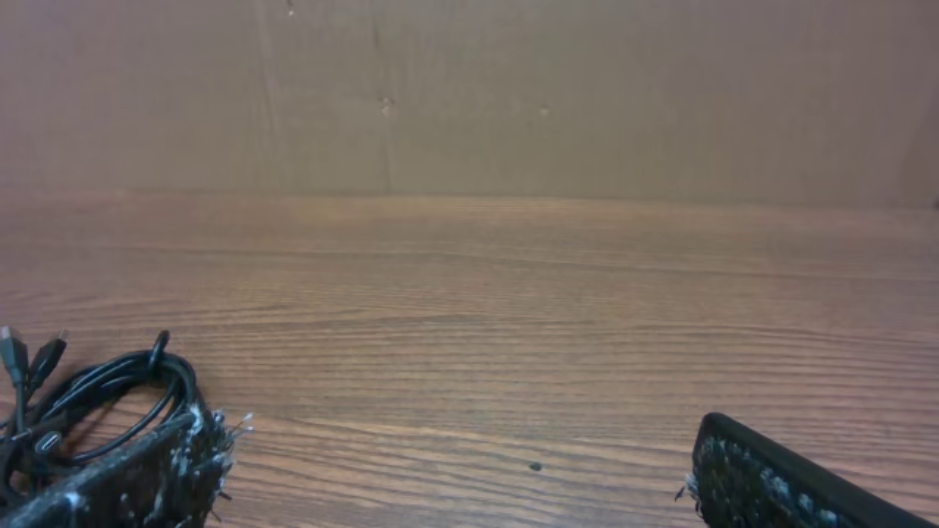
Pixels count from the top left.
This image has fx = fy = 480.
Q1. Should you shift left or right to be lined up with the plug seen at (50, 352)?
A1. Left

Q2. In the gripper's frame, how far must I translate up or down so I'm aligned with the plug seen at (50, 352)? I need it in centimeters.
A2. Down: 12 cm

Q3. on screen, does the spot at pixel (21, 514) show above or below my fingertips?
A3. Below

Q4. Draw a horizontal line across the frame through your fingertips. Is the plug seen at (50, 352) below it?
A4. No

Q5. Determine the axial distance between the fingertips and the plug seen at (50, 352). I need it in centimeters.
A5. 19 cm

